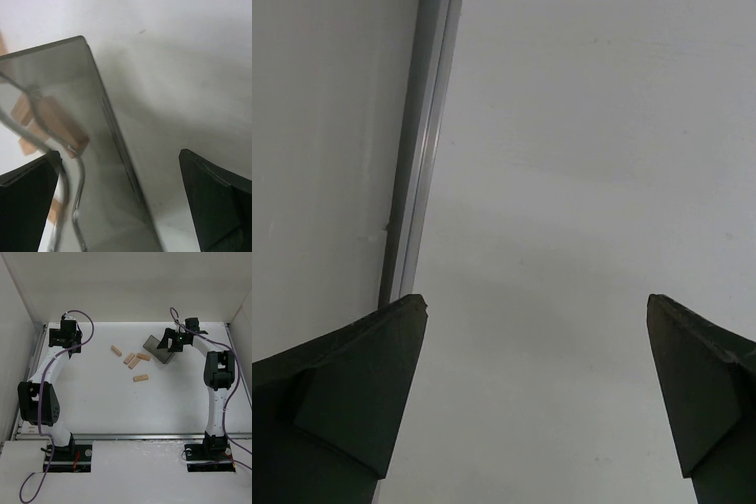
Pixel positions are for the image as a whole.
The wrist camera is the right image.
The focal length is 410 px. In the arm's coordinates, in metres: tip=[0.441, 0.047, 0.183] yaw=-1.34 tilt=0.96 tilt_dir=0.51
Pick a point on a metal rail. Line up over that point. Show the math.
Metal rail: pixel (415, 158)
Going straight down, the gripper lands at: (623, 283)
Offset right in the image: about -0.213 m
Offset up in the image: about 0.121 m
Image right, in the arm's axes = (cos(yaw), sin(yaw)) = (cos(-1.34), sin(-1.34)) = (0.229, -0.973)
Image up, in the arm's axes = (-sin(yaw), cos(yaw)) = (0.973, 0.229)
Move = offset right * image right + offset up * image up = -0.213 * (0.229, -0.973) + 0.121 * (0.973, 0.229) = (0.069, 0.235) m
Target = tip + move = (0.441, 0.047) + (0.069, 0.235) = (0.510, 0.282) m
Distance to move = sqrt(0.069^2 + 0.235^2) = 0.245 m
Already lined up (within 0.02 m)? 0.245 >= 0.02, so no
